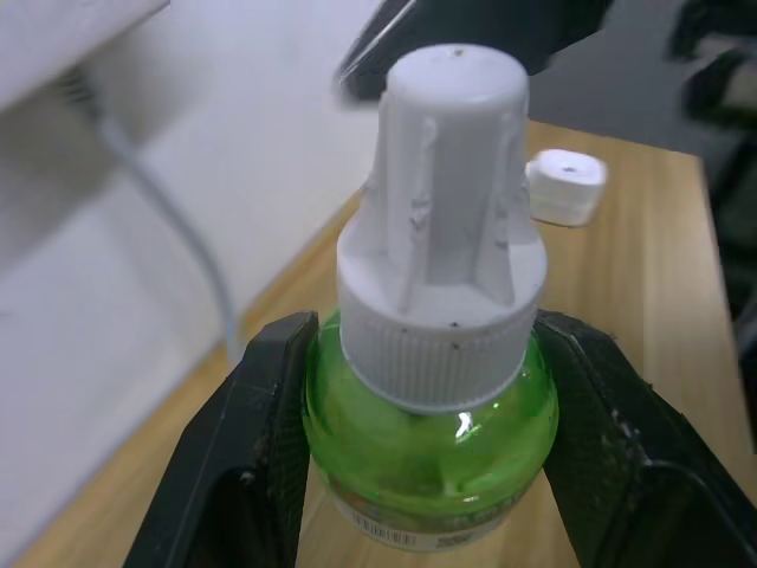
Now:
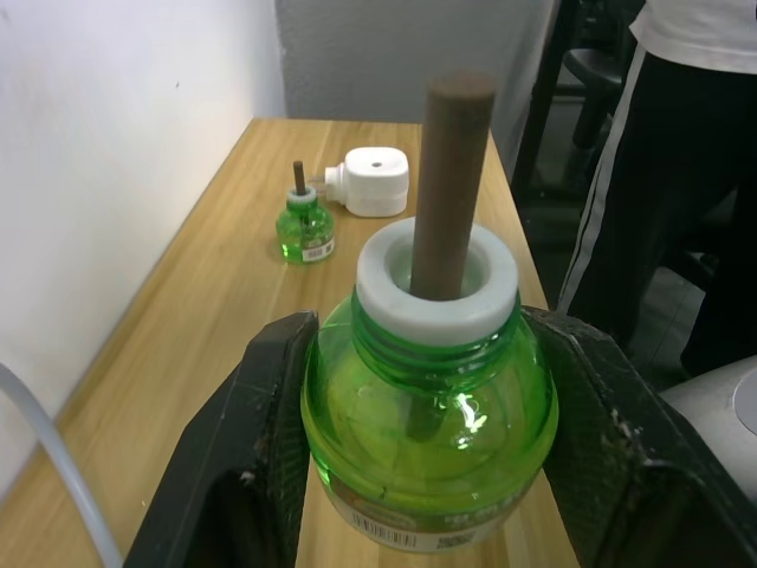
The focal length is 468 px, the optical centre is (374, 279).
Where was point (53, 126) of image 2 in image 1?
[284, 76]
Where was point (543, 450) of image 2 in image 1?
on the gripper
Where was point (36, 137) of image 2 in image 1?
[270, 84]
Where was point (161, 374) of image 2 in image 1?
hidden
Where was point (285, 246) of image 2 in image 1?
hidden
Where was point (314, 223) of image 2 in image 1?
hidden
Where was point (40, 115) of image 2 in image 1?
[278, 65]
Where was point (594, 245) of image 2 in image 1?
out of view
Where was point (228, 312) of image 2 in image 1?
hidden
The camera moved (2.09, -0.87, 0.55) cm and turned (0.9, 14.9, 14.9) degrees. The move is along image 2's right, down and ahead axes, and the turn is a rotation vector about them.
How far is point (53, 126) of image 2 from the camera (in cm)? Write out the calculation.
Match in image 1: (284, 76)
Lens distortion: small
Corrected for the turn = (284, 76) rotated by (-0.9, -14.9, -14.9) degrees = (95, 113)
Disparity in x = 95 - 53 = 42 px
Pixels from centre = 95 - 374 = -279 px
Depth = (focal length · move right - pixels from centre · move ahead) / disparity = (468 · 2.09 - (-279) · 0.55) / 42 = (978.12 - (-153.45)) / 42 = 1131.57 / 42 = 26.9 cm
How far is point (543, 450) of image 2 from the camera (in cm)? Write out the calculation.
Match in image 1: it moves with the camera, so can't triangulate
Depth ≈ 7.0 cm
